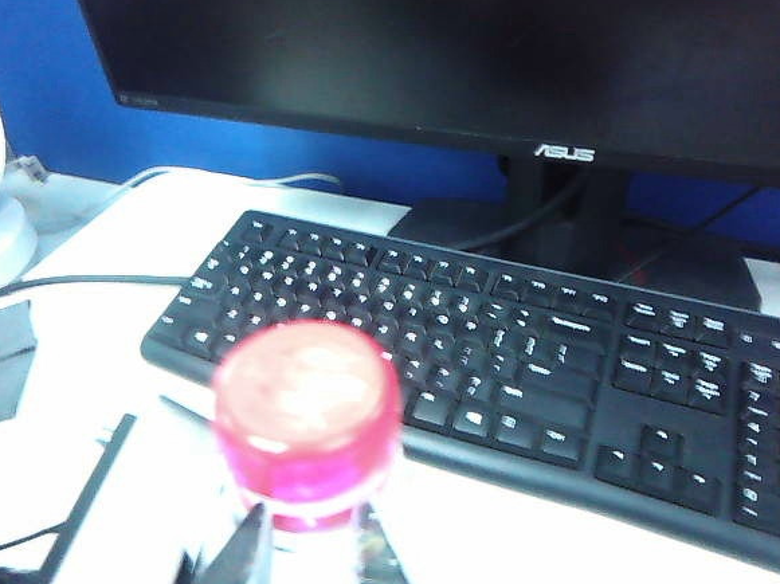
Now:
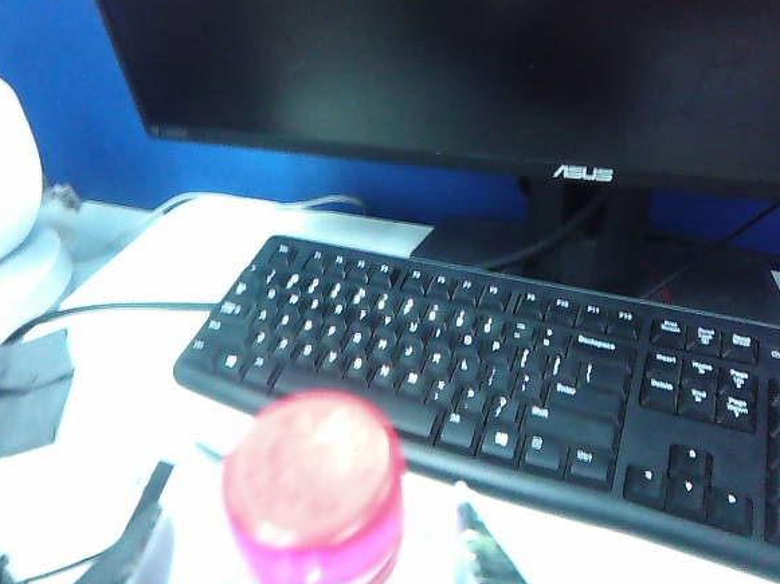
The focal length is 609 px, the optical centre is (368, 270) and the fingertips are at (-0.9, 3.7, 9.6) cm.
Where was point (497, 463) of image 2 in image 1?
[469, 441]
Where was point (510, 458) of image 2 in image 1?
[483, 436]
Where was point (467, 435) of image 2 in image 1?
[441, 413]
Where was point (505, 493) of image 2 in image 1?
[475, 471]
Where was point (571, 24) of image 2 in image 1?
[555, 0]
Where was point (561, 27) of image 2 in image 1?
[545, 3]
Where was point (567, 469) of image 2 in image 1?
[538, 447]
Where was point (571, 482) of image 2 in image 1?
[542, 461]
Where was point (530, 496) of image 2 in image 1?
[501, 474]
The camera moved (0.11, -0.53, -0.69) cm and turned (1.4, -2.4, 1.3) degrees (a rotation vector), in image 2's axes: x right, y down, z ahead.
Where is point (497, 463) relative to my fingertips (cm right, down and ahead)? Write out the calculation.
Match in image 1: (469, 441)
Lens distortion: small
With the camera's turn undone = (469, 441) rotated by (-1.4, 2.4, -1.3) degrees = (500, 456)
Shift in y = 456 - 463 = -7 px, too small to triangulate
Estimated depth ~ 33.9 cm
Right of the camera = (x - centre x) * depth / focal length = (497 - 368) * 33.9 / 609 = 7.2 cm
Down from the camera = (y - centre y) * depth / focal length = (463 - 270) * 33.9 / 609 = 10.7 cm
From the fingertips = (right, down, depth) - fingertips = (7.2, 10.7, 33.9) - (-0.9, 3.7, 9.6) = (8.1, 7.0, 24.3) cm
Between the fingers? no
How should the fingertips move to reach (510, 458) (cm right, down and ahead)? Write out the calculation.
Match in image 1: (483, 436)
Lens distortion: small
With the camera's turn undone = (483, 436) rotated by (-1.4, 2.4, -1.3) degrees = (515, 451)
Shift in y = 451 - 458 = -7 px, too small to triangulate
Estimated depth ~ 33.9 cm
Right of the camera = (x - centre x) * depth / focal length = (510 - 368) * 33.9 / 609 = 7.9 cm
Down from the camera = (y - centre y) * depth / focal length = (458 - 270) * 33.9 / 609 = 10.5 cm
From the fingertips = (right, down, depth) - fingertips = (7.9, 10.5, 33.9) - (-0.9, 3.7, 9.6) = (8.8, 6.8, 24.3) cm
Between the fingers? no
